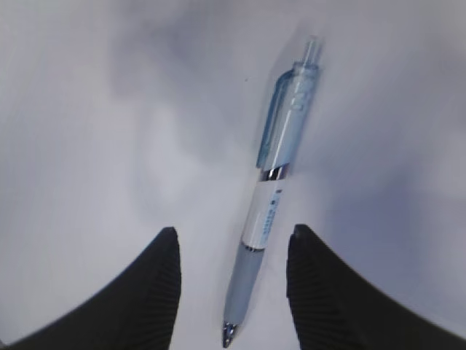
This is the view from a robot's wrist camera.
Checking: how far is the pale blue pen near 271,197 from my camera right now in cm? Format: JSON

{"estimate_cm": 16.0}

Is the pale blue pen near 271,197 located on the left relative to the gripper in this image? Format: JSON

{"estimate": false}

